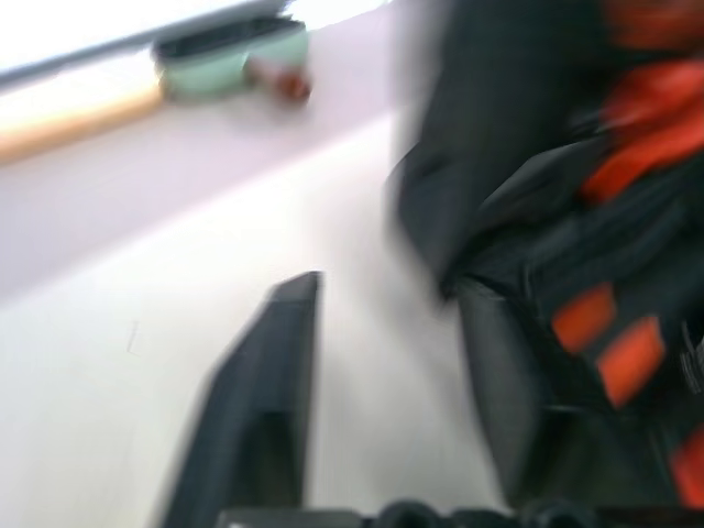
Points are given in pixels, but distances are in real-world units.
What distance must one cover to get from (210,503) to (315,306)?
46mm

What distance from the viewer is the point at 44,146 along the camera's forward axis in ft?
1.290

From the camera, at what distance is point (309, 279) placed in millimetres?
112

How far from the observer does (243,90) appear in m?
0.419

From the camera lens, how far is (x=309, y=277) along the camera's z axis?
11.3 centimetres

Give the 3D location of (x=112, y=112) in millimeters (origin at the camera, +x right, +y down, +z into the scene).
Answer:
(-226, -145, 404)

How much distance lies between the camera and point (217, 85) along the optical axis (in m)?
0.412

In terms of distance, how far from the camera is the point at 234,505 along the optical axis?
0.229 ft

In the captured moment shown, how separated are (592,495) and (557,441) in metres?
0.010

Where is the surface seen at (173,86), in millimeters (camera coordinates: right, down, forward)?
(-174, -174, 416)

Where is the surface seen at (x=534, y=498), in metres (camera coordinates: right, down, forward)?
(0.035, 0.045, 0.084)

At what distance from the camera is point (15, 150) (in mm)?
382

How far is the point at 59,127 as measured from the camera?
388mm

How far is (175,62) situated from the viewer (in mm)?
413
